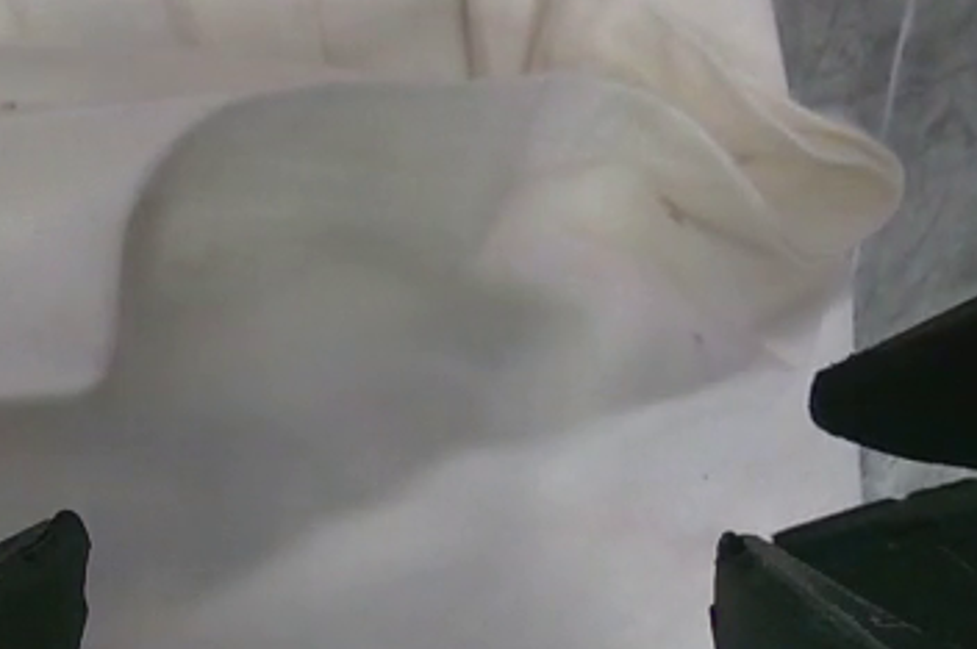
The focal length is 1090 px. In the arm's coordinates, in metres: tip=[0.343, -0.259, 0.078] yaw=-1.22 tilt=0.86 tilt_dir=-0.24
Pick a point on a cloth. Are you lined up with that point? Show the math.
Cloth: at (312, 95)
Where the gripper would land if lowered vertically: (230, 463)
Gap right in the image ≈ 0.003 m
Gap up in the image ≈ 0.063 m
Image right, in the arm's axes = (cos(yaw), sin(yaw)) = (cos(-1.22), sin(-1.22)) = (0.344, -0.939)
Image up, in the arm's axes = (-sin(yaw), cos(yaw)) = (0.939, 0.344)
Move = gap right × image right + gap up × image up = 0.003 × (0.344, -0.939) + 0.063 × (0.939, 0.344) = (0.060, 0.019) m
Target = tip + move = (0.343, -0.259) + (0.060, 0.019) = (0.403, -0.240) m
Distance to move = √(0.060² + 0.019²) = 0.063 m
Lined up (within 0.02 m)? 0.063 ≥ 0.02, so no
